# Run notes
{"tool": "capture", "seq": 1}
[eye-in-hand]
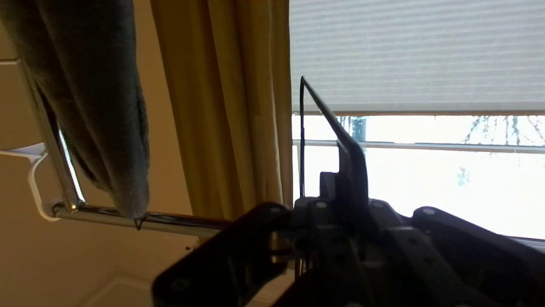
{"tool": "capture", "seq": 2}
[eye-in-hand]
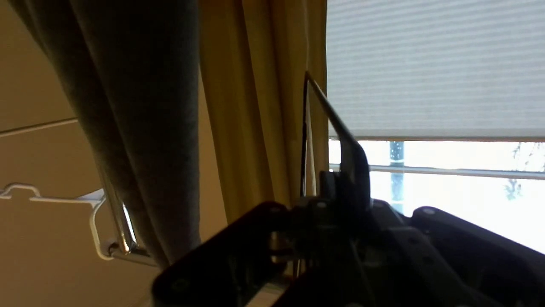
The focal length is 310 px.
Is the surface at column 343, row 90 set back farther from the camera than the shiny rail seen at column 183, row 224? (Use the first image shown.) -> Yes.
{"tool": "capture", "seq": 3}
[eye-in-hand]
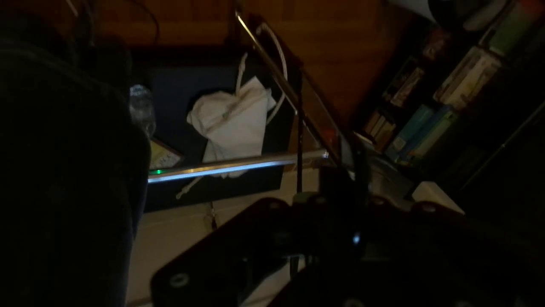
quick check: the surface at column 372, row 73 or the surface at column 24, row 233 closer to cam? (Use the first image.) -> The surface at column 372, row 73.
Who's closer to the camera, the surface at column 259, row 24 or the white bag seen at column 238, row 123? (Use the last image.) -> The white bag seen at column 238, row 123.
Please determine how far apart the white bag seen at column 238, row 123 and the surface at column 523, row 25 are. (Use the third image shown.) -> Approximately 47.2 inches.
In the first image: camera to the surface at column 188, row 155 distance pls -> Approximately 52.1 inches.
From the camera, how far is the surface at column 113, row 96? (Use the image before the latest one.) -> Approximately 5.7 inches.
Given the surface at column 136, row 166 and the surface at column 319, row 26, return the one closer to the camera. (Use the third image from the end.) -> The surface at column 136, row 166.
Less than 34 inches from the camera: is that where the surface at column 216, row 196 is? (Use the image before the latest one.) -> No.
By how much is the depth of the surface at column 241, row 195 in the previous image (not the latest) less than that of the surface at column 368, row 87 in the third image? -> 15.3 inches.
